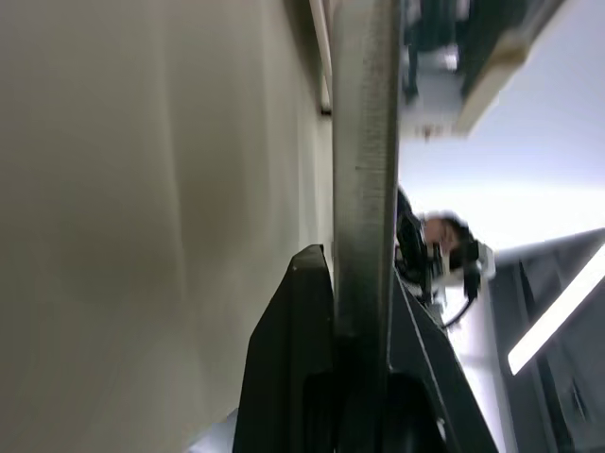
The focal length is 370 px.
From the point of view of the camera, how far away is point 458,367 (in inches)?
2.49
